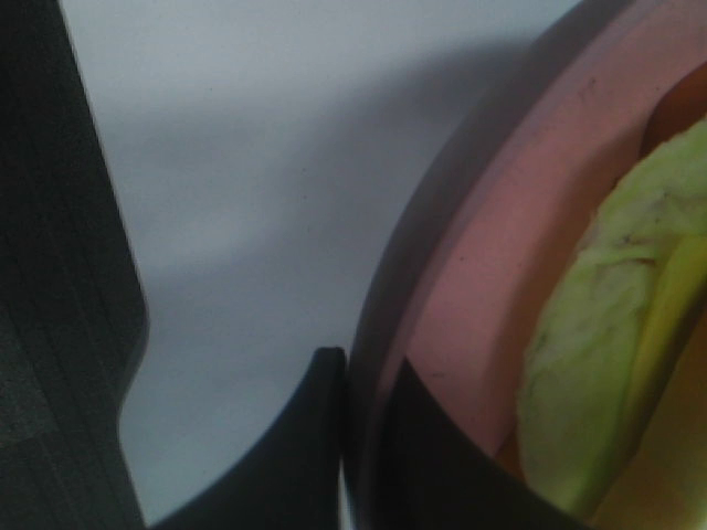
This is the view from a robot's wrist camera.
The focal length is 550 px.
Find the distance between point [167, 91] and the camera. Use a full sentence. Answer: Measured from the camera, point [167, 91] is 202 mm away.
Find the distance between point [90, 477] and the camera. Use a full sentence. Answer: Measured from the camera, point [90, 477] is 1096 mm away.
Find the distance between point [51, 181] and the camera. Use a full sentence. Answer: Measured from the camera, point [51, 181] is 863 mm away.
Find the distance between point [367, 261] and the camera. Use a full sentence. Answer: Measured from the camera, point [367, 261] is 259 mm away.
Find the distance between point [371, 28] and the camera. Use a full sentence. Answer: Measured from the camera, point [371, 28] is 222 mm away.
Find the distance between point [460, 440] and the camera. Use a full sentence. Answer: Measured from the camera, point [460, 440] is 80 mm away.
